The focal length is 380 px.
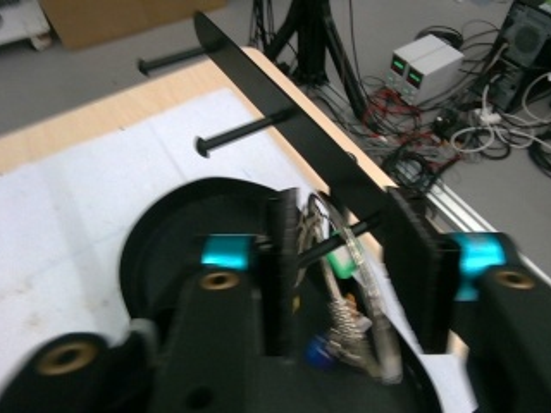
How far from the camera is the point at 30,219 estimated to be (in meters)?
0.37

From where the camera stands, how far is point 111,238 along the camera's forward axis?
14.01 inches

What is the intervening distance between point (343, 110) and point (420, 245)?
140.2 centimetres

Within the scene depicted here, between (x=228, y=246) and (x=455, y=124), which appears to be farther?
(x=455, y=124)

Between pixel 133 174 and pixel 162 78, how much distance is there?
0.620 ft

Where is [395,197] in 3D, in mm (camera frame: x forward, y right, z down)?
(93, 31, -2)

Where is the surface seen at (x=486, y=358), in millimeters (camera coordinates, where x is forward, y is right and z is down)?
(62, 36, 26)

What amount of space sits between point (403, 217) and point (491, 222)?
120.3cm

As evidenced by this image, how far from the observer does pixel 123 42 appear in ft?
5.55

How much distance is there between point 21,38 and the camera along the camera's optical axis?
1734mm

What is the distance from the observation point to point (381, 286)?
31.5 cm

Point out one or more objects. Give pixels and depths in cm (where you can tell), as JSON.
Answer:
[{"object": "black bar rack", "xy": [283, 110], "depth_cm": 16.8}, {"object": "ring", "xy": [352, 250]}]

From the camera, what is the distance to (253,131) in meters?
0.17

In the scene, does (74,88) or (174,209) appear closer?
(174,209)

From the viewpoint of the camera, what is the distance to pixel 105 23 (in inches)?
64.06

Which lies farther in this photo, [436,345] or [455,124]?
[455,124]

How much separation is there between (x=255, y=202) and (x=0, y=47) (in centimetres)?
191.1

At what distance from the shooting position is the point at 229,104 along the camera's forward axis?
45.4 cm
